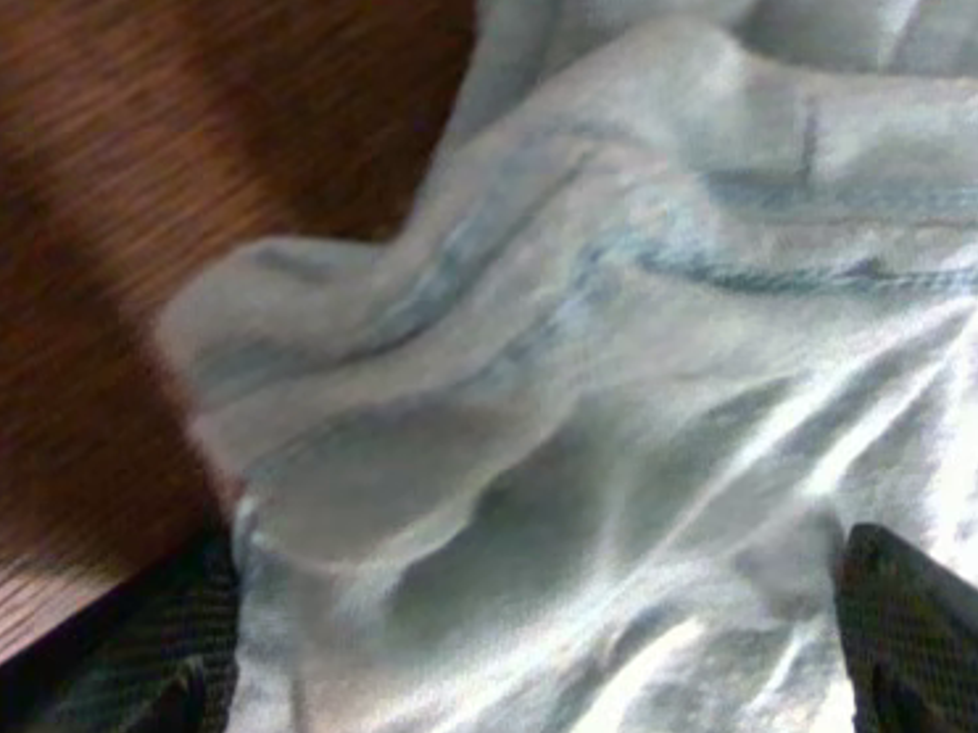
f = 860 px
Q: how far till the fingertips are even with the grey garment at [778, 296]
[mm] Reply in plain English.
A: 11 mm ahead.
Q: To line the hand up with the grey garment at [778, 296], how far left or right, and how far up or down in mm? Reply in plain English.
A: Translate 26 mm right and 29 mm up.
